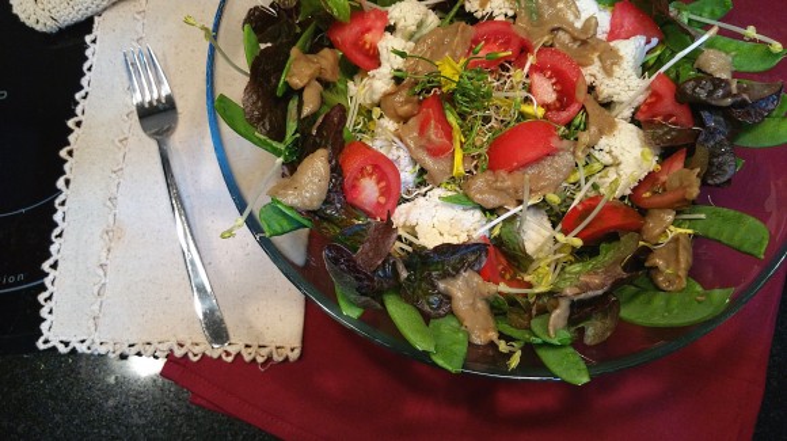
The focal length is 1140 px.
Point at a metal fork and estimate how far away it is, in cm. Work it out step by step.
Pixel: (159, 130)
Endpoints: (137, 49), (216, 345)
Apparent size = √((216 - 137)² + (345 - 49)²) = 306 px
Actual size ≈ 19.5 cm
Distance from the camera = focal length · actual size / apparent size = 1140 · 19.5 / 306 = 72.6 cm
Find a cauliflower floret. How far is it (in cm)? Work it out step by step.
Pixel: (437, 220)
Endpoints: (394, 215), (483, 224)
Apparent size = √((483 - 394)² + (224 - 215)²) = 89 px
Actual size ≈ 4.9 cm
Distance from the camera = focal length · actual size / apparent size = 1140 · 4.9 / 89 = 62.8 cm
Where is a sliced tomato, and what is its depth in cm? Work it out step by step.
Pixel: (601, 220)
Endpoints: (562, 223), (642, 217)
Apparent size = √((642 - 562)² + (223 - 217)²) = 80 px
Actual size ≈ 4.3 cm
Distance from the camera = focal length · actual size / apparent size = 1140 · 4.3 / 80 = 61.3 cm
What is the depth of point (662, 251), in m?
0.61
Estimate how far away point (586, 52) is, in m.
0.63
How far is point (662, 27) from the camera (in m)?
0.65
